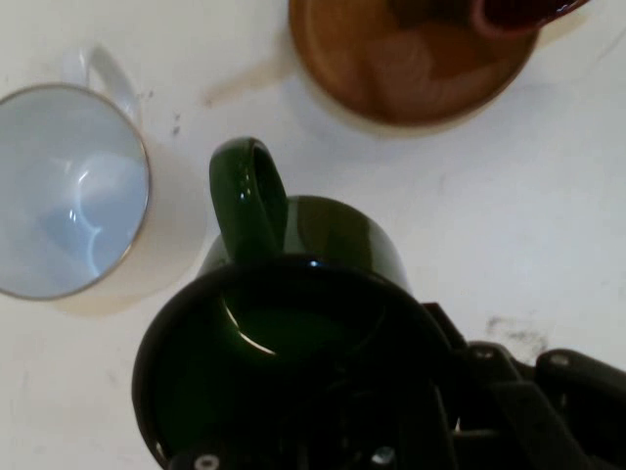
If I'm looking through this camera, how far away is the point at (155,36), in centimeters? Format: JSON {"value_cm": 39.4}
At what distance from the camera does the point at (49,344) appear, in centimeters? Format: JSON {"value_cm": 38.1}
Checking: how far is the point at (155,36) from the point at (503,50), in centimeters? Format: JSON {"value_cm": 22.1}
